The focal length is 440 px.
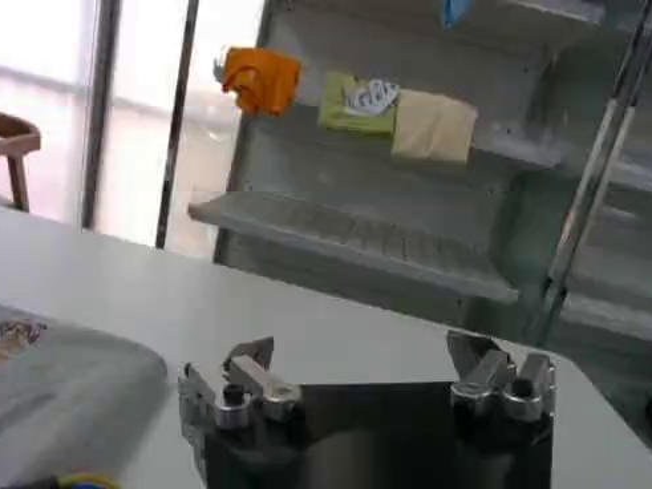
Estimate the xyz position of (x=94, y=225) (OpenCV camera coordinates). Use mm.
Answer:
(-986, -82, 1940)

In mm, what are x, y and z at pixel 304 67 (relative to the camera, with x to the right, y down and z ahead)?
(-68, -581, 1460)

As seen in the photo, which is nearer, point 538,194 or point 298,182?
point 538,194

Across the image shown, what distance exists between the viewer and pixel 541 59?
4.364 feet

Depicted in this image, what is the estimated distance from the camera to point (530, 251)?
1324mm

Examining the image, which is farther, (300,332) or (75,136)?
(75,136)

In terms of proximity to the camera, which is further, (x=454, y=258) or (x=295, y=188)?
(x=295, y=188)

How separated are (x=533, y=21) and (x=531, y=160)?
367 mm

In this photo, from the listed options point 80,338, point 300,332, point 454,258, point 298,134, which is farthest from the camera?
point 298,134

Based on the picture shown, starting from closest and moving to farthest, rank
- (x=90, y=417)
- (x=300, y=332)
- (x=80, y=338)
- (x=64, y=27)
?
1. (x=90, y=417)
2. (x=80, y=338)
3. (x=300, y=332)
4. (x=64, y=27)

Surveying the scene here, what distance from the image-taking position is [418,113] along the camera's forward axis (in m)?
1.058

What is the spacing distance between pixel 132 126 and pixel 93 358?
167.6cm

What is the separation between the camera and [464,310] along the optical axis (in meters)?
1.475

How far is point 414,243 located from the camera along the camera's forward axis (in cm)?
131.5

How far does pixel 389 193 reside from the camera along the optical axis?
1.470 m

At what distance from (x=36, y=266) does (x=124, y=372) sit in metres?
0.238

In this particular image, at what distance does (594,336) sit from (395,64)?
1113 millimetres

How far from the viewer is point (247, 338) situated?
45.8 cm

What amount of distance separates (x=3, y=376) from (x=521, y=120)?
4.754ft

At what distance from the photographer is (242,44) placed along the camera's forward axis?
5.426 ft

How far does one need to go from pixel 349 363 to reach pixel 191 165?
1.500 metres

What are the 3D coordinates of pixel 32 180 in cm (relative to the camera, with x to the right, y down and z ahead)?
(-127.3, -27.9, 198.4)

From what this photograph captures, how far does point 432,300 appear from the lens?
4.900 feet
